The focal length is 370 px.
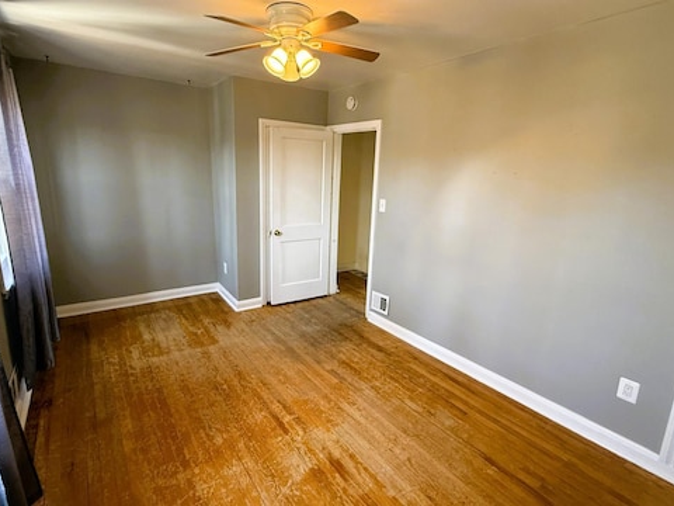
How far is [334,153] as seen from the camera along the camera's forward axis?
14.1 ft

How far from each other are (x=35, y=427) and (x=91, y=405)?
0.30 meters

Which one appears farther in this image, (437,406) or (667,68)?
(437,406)

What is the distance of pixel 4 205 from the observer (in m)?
2.31

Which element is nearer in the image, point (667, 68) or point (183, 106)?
point (667, 68)

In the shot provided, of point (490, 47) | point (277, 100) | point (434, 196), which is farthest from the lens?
point (277, 100)

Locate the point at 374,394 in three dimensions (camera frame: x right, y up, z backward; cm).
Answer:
(27, -102, -271)

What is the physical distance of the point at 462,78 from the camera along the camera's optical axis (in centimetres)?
280

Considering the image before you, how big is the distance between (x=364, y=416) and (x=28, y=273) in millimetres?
2521

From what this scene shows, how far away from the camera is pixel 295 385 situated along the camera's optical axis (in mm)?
2768

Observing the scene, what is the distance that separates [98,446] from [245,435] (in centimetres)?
81

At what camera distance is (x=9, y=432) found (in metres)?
1.45

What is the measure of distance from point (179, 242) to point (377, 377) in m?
2.77

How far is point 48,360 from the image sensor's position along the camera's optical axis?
275cm

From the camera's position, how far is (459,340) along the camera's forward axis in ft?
10.0

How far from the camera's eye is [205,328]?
365cm

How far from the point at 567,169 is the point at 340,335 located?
7.59 feet

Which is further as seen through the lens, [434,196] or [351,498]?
[434,196]

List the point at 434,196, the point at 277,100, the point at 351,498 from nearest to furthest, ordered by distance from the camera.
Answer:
the point at 351,498 < the point at 434,196 < the point at 277,100

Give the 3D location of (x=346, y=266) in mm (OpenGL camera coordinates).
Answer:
(144, -217, -6078)

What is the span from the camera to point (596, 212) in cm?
221

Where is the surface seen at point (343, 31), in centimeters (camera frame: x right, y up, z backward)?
(4, 140, -235)

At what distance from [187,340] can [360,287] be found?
2.49 meters
